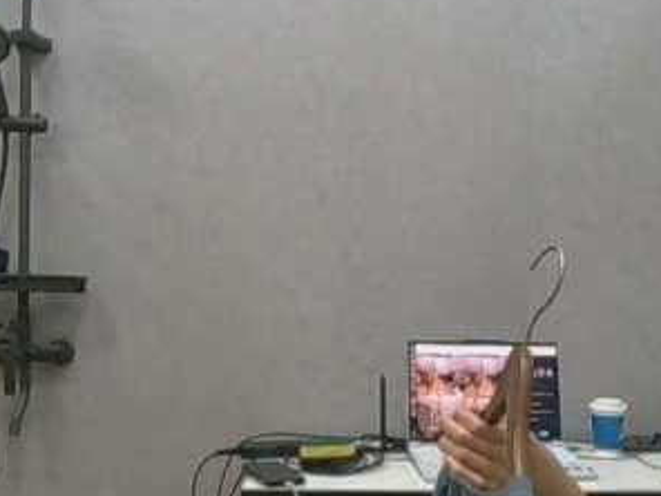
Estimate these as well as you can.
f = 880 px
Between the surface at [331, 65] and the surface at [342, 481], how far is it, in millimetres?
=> 1002 millimetres
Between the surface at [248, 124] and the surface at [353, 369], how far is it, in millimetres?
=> 634 millimetres
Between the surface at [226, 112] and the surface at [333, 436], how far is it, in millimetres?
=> 806 millimetres
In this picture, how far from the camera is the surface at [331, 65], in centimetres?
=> 214 centimetres
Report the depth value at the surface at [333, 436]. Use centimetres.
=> 190 centimetres
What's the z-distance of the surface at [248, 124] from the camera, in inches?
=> 84 inches
